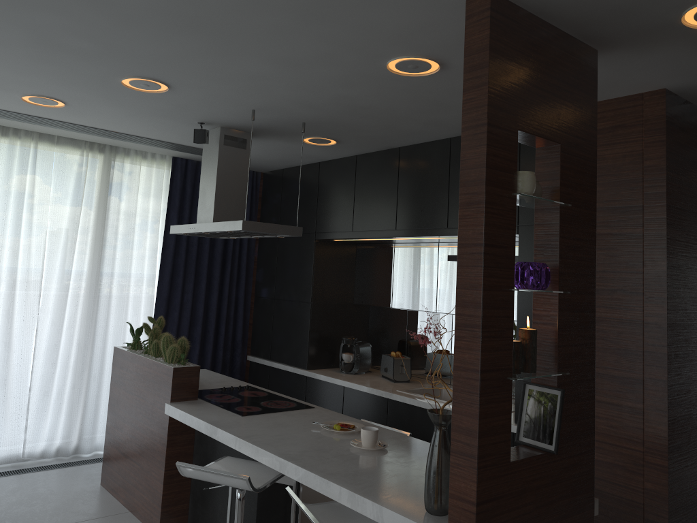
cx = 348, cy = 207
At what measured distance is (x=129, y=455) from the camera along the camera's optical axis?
393 cm

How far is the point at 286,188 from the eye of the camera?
18.5 ft

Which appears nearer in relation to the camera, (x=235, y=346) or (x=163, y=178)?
(x=163, y=178)

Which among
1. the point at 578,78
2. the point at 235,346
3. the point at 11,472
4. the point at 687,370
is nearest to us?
the point at 578,78

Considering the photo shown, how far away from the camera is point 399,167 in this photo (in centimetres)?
449

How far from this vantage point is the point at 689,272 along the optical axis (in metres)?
2.99

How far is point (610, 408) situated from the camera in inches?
116

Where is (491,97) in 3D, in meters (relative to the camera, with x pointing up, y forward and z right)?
(0.37, 2.02, 0.48)

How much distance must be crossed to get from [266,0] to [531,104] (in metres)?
1.04

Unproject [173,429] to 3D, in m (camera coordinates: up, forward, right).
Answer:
(-1.31, 3.57, -1.04)

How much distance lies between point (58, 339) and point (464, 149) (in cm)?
402

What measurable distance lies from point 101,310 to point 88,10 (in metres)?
3.29

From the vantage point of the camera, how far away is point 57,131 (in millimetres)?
4668

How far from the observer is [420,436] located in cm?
403

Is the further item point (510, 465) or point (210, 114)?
point (210, 114)

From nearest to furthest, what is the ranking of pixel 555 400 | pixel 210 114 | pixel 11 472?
pixel 555 400, pixel 210 114, pixel 11 472

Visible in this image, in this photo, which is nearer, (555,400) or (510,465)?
(510,465)

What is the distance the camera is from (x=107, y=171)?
5.10m

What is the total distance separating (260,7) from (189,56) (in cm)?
70

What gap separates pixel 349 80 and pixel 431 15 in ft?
2.80

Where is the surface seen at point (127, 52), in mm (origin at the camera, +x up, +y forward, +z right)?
(736, 2843, -1044)

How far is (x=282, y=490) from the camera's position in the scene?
10.4 feet

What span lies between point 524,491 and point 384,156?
2.97 meters
